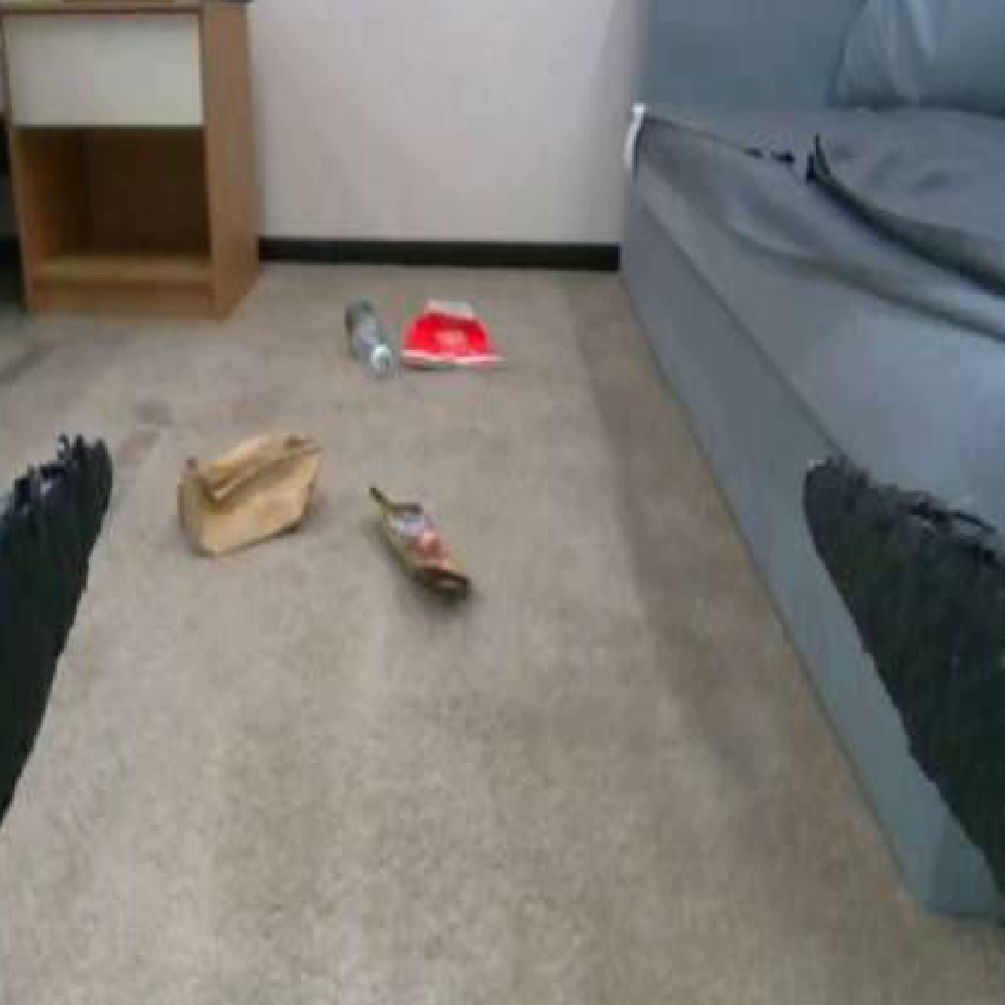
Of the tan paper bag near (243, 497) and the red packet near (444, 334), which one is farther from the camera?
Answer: The red packet.
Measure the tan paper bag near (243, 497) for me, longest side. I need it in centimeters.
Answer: Estimated 16.6 cm.
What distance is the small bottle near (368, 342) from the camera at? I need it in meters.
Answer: About 1.395 m from the camera.
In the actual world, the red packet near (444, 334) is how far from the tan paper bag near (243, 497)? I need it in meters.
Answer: Just about 0.558 m.
